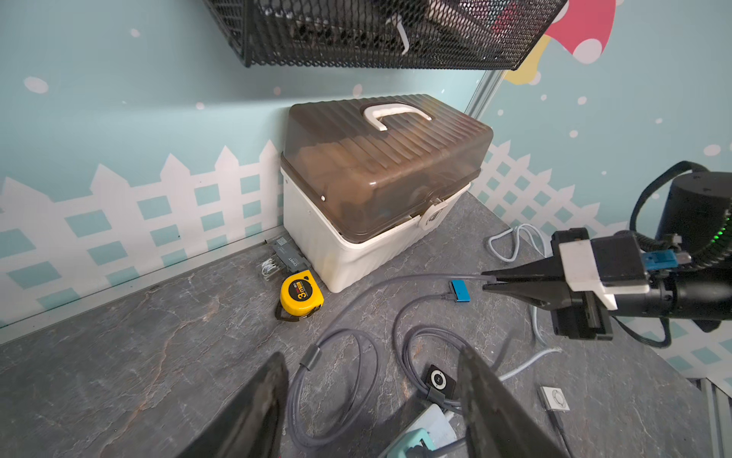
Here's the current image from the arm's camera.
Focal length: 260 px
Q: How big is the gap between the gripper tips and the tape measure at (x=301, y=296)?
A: Approx. 11.7 inches
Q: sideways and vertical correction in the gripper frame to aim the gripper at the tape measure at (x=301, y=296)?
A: Left 3.9 inches, then down 6.7 inches
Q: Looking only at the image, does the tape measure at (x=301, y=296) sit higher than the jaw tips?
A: Yes
